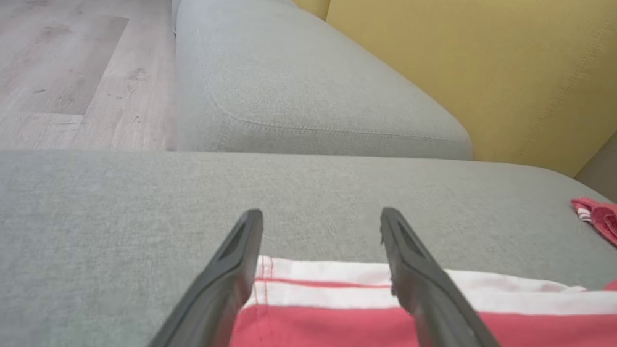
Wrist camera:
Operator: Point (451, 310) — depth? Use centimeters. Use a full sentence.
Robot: The z-distance from the camera to point (451, 310) is 6.5 cm.
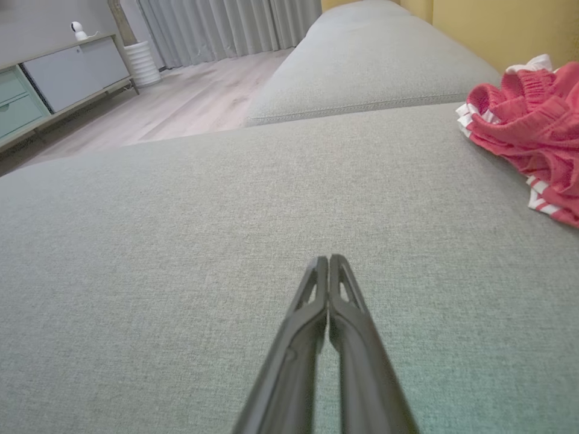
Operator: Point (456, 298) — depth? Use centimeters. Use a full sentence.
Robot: The z-distance from the camera to point (456, 298) is 15.6 cm.
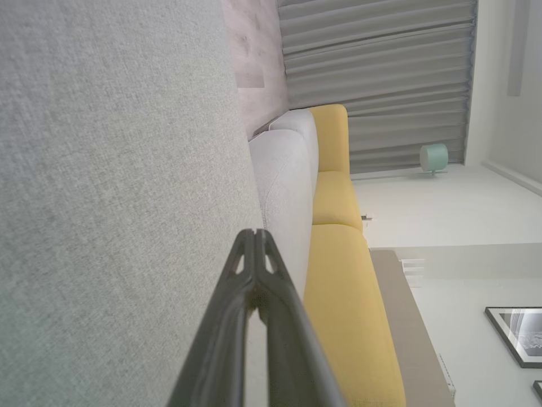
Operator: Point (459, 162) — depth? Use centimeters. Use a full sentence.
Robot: The z-distance from the camera to point (459, 162) is 349.4 cm.
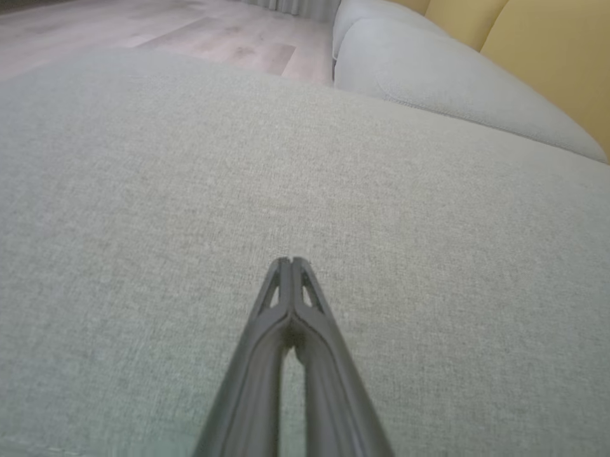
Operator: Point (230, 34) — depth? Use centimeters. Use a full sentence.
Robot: The z-distance from the camera to point (230, 34) is 201.8 cm.
